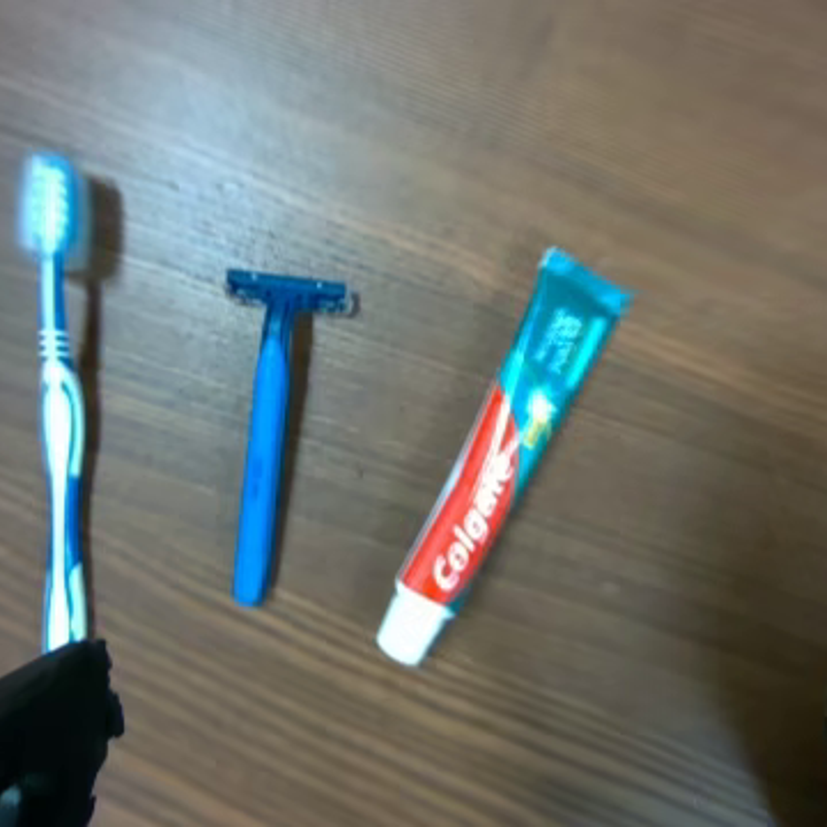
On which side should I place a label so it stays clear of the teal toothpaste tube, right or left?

Left.

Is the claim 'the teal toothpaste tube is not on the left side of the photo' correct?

Yes.

